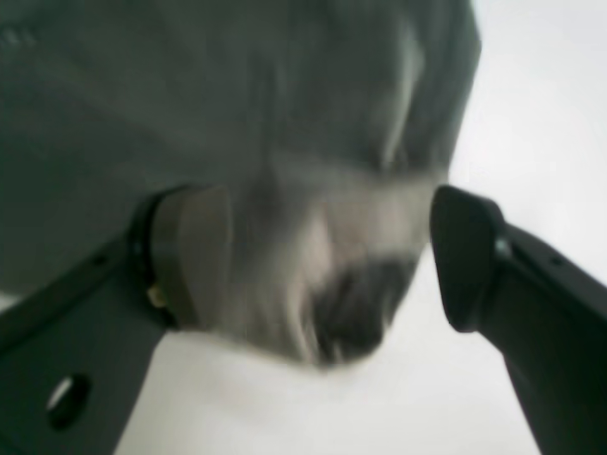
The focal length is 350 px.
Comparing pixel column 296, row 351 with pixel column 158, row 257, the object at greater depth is pixel column 296, row 351.
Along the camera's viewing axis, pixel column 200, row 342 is 21.0 centimetres out.
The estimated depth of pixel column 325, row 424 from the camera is 18.4 centimetres.
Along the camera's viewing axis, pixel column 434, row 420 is 17.4 centimetres out.
